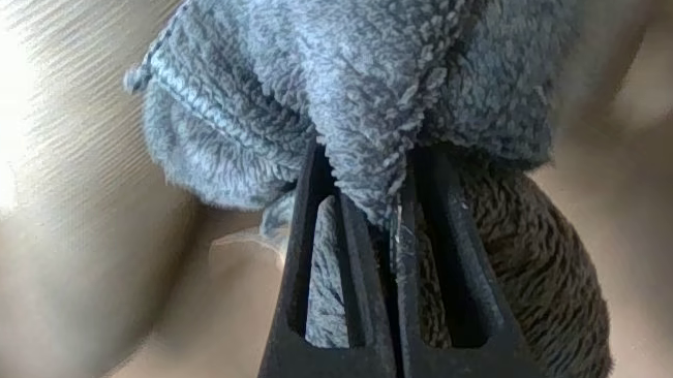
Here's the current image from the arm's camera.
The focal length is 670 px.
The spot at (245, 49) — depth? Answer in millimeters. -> Depth: 102 mm.
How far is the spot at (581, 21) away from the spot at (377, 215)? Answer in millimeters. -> Approximately 45 mm.
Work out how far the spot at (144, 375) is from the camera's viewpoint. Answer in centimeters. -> Around 60.0 cm.
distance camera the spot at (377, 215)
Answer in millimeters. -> I'd say 93 mm.
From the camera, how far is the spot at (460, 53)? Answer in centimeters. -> Maybe 9.5 cm.
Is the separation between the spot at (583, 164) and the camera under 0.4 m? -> Yes.
